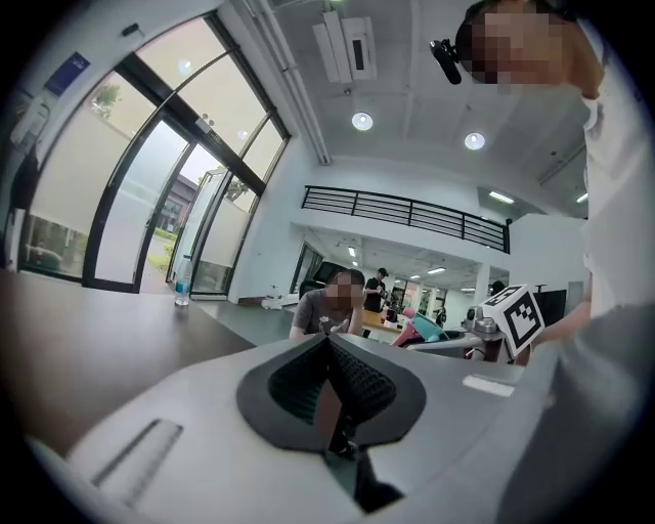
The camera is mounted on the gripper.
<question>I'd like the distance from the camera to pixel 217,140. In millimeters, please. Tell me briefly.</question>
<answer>The range from the camera to pixel 217,140 is 1793 mm.</answer>
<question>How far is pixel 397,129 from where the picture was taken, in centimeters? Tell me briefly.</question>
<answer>In camera coordinates, pixel 397,129 has a depth of 317.1 cm.</answer>
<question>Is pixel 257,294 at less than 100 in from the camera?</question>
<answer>nope</answer>
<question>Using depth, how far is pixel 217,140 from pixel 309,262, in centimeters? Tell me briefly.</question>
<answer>Measured point to point, pixel 217,140 and pixel 309,262 are 518.6 cm apart.</answer>
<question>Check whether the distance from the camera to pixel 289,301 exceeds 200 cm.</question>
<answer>yep</answer>
